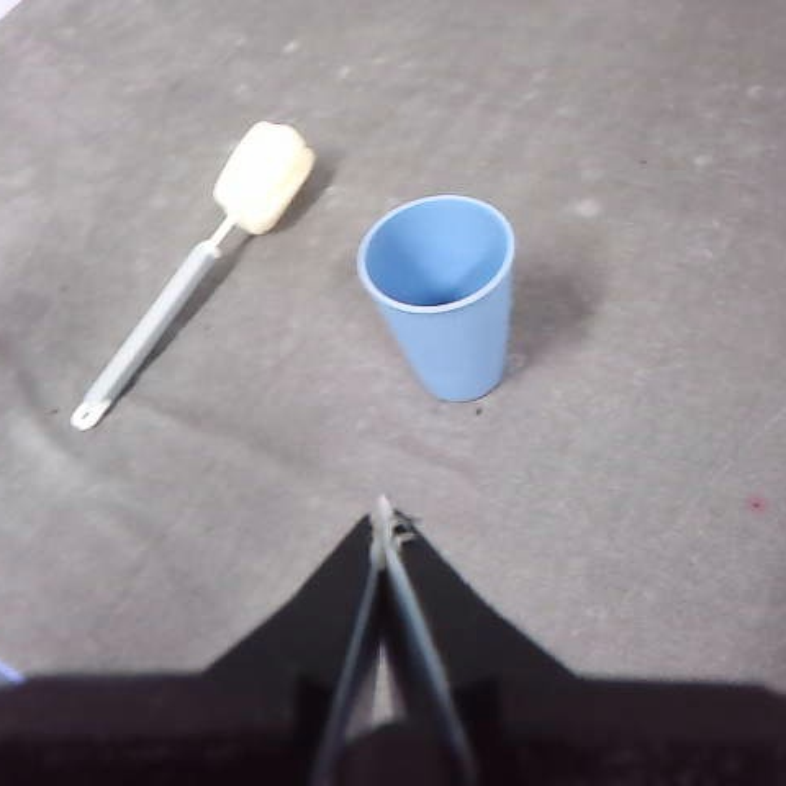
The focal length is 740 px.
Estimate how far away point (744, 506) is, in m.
0.389
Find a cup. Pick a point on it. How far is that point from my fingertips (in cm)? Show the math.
Where the fingertips would meet: pixel (384, 533), depth ≈ 13.4 cm
Cup: pixel (434, 261), depth ≈ 43.7 cm
Ahead = object depth − fingertip depth = 43.7 − 13.4 = 30.3 cm
Right of the fingertips ≈ 3.0 cm
Down from the fingertips ≈ -10.3 cm
Straight-line distance = √(ahead² + right² + down²) = √(30.3² + 3.0² + (-10.3)²) = 32.1 cm
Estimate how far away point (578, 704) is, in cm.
5.6
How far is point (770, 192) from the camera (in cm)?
49.8
